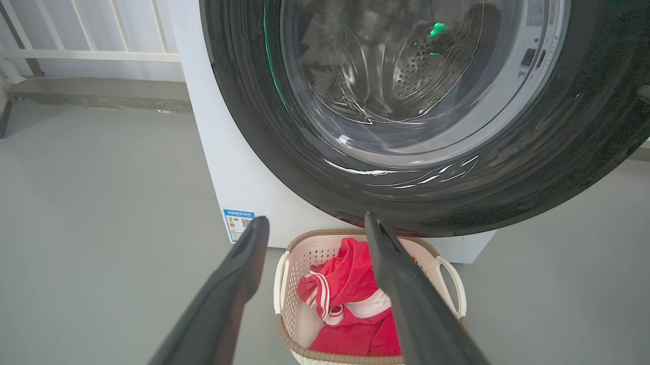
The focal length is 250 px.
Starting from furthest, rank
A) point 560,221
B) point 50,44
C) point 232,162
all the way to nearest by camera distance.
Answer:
point 50,44
point 560,221
point 232,162

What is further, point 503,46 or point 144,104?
point 144,104

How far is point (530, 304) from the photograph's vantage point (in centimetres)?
49.7

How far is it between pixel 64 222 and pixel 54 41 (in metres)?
0.87

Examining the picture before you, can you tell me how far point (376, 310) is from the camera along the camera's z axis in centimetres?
40.3

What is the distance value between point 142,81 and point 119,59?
11.1 centimetres

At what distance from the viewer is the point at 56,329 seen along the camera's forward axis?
0.40 metres

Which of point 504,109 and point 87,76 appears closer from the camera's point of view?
point 504,109

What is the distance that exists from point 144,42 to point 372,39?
1.02 m

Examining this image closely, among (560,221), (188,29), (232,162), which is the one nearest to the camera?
(188,29)

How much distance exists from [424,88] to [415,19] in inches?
3.71

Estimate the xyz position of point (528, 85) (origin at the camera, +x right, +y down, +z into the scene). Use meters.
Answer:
(0.288, -0.129, 0.337)

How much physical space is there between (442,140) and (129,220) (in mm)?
694

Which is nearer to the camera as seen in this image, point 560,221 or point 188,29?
point 188,29

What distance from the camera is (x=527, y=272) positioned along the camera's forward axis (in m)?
0.56

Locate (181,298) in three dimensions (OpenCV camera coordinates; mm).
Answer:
(-262, 225, 459)

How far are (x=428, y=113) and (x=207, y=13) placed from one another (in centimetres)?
32.5

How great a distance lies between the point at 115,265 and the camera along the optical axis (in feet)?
1.63

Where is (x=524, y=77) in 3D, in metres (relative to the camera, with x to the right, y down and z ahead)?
(0.279, -0.139, 0.333)

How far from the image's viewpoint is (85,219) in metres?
0.57

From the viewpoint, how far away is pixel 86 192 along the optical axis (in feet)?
2.09

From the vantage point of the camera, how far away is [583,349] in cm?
42.7

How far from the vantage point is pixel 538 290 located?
0.52 m
